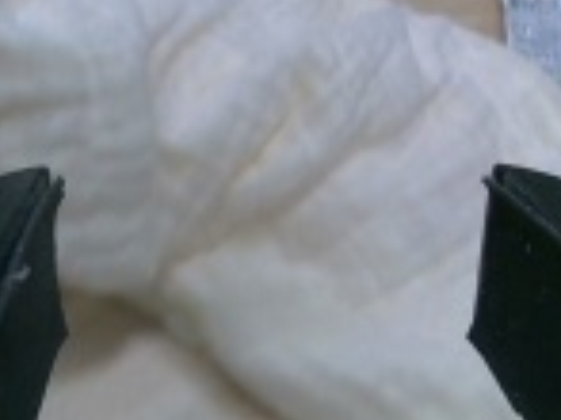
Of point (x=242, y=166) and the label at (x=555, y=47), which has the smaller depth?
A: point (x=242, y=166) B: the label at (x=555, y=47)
A

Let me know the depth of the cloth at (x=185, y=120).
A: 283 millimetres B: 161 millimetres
B

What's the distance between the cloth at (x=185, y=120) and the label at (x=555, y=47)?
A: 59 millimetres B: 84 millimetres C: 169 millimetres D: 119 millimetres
C

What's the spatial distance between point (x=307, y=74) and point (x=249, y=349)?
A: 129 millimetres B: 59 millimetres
B

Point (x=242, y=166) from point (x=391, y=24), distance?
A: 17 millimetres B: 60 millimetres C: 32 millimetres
B

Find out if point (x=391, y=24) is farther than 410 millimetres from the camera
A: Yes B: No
B

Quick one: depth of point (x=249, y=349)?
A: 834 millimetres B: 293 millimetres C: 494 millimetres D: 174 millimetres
D

